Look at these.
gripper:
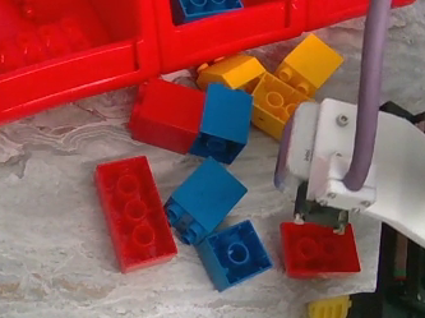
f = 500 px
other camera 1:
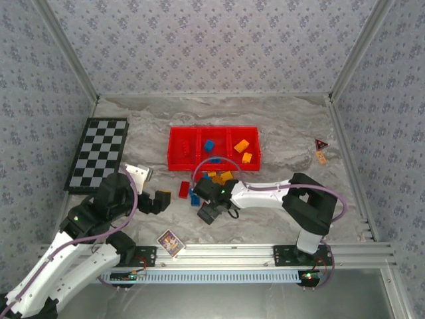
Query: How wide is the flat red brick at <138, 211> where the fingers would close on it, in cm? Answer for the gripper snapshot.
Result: 3.4 cm
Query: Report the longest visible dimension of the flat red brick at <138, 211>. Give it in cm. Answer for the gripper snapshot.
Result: 6.6 cm
